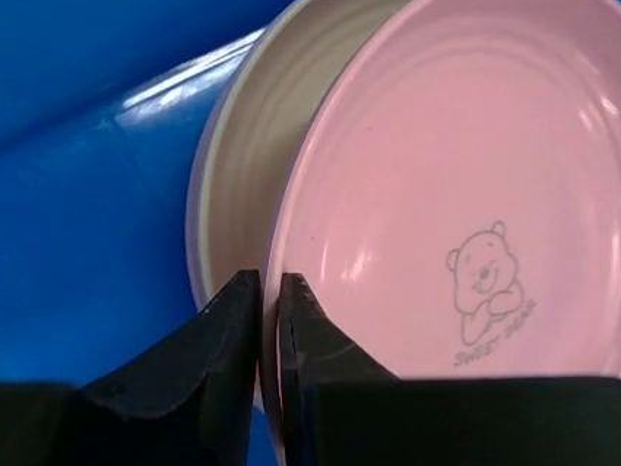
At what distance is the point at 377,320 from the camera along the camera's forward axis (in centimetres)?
17.1

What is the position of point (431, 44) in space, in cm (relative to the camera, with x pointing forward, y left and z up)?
(16.3, -3.5, 5.4)

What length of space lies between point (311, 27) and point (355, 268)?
83 millimetres

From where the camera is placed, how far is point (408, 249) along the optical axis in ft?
0.570

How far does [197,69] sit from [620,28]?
0.535 feet

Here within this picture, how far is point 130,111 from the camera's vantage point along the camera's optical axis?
0.241 metres

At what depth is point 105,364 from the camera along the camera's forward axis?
24.5 cm

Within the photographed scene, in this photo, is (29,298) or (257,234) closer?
(257,234)

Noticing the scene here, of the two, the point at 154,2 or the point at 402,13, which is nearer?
the point at 402,13

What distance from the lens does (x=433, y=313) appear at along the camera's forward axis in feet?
0.597

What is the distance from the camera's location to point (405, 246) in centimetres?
17.3

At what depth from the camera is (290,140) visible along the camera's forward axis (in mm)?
194

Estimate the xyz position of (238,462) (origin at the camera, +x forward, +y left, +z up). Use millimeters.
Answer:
(118, 15, -47)

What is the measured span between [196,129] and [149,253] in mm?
58

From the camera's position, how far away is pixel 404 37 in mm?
154

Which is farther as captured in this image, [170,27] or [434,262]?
[170,27]

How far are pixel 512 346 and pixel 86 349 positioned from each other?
171mm

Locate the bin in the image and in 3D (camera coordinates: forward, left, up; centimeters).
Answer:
[48,38], at (17.2, 8.0, 6.0)

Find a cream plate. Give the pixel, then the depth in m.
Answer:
(268, 111), 0.188 m
